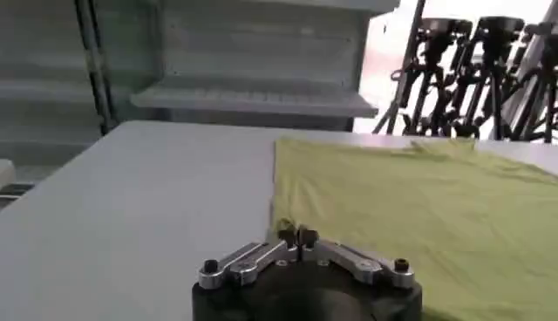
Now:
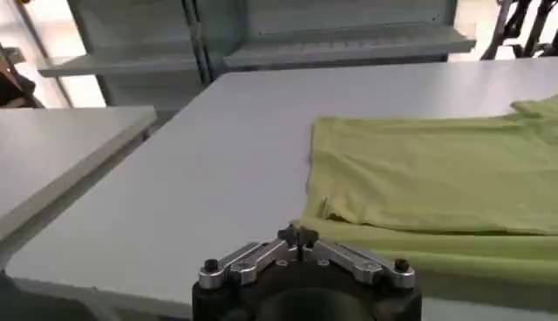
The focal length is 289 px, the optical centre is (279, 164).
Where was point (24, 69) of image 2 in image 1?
out of view
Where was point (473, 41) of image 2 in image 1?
[376, 109]
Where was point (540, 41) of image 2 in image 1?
[422, 115]
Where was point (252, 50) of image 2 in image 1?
[165, 89]
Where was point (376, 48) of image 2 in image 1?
[294, 104]
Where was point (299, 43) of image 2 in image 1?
[217, 88]
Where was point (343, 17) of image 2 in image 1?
[263, 68]
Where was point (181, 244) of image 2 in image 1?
out of view
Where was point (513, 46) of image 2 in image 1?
[403, 115]
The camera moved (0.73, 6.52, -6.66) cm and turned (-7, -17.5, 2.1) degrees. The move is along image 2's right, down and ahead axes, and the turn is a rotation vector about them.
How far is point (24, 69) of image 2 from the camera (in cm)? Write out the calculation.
Same point in image 1: out of view, so can't triangulate
Depth ≈ 204.0 cm
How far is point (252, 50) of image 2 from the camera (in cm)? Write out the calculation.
Same point in image 1: (165, 89)
Lens distortion: small
Without the rotation = (165, 89) rotated by (7, 17.5, -2.1) degrees = (253, 59)
Shift in y = 59 - 50 = 9 px, too small to triangulate
Depth ≈ 121.0 cm
